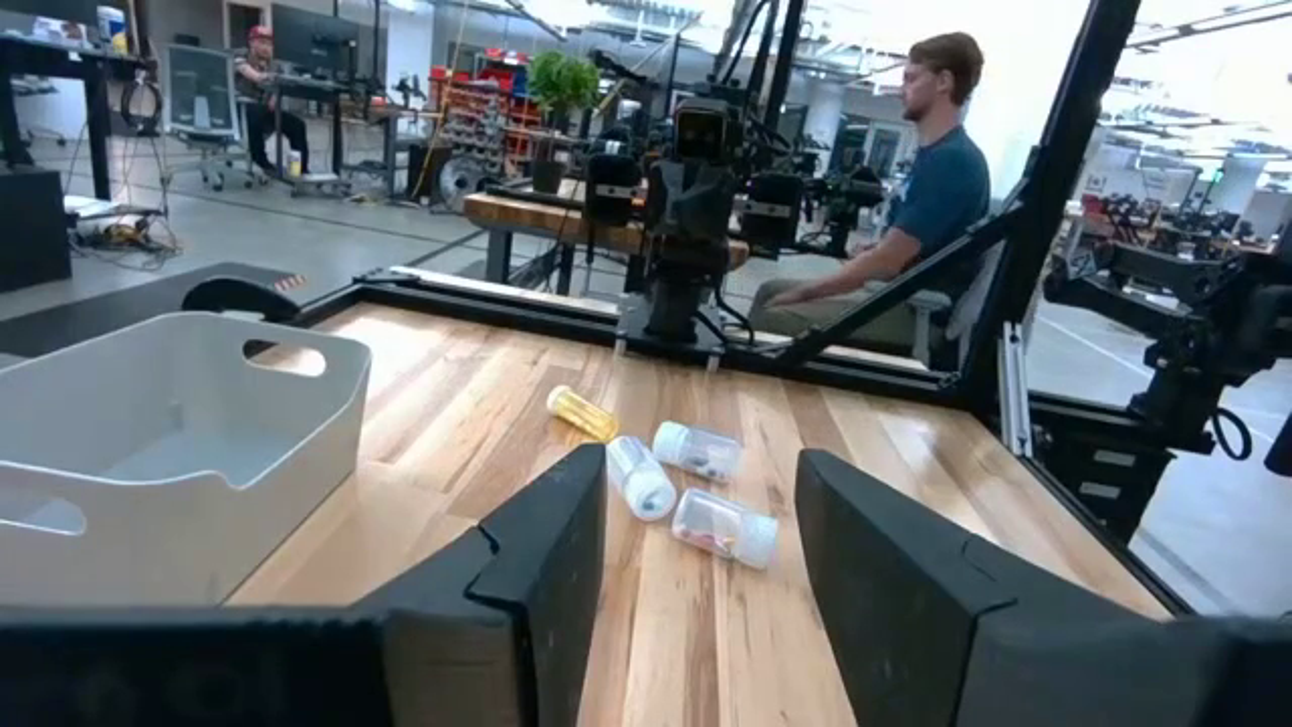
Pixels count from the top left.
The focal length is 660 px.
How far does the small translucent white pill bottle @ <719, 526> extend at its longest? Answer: 6.6 centimetres
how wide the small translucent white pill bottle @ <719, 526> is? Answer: 3.5 centimetres
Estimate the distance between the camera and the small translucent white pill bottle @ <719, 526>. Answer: 42.3 centimetres
